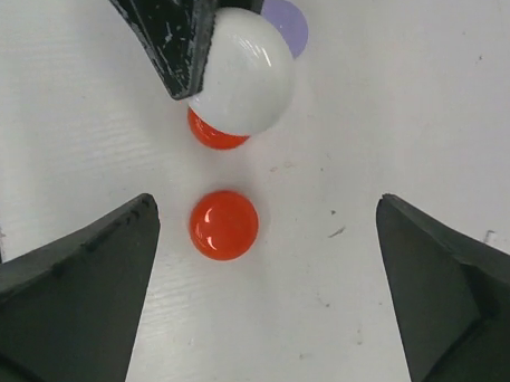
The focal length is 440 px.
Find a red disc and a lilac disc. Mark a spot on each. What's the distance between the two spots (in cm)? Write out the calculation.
Red disc: at (222, 220), depth ≈ 29.8 cm
Lilac disc: at (279, 11), depth ≈ 32.7 cm
Offset across the image ≈ 15.8 cm
Depth offset = 32.7 − 29.8 = 2.9 cm
Total distance = √(offset across the image² + depth offset²) = √(15.8² + 2.9²) = 16.1 cm
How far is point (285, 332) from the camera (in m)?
0.328
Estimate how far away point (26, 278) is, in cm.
7.8
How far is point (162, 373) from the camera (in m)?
0.298
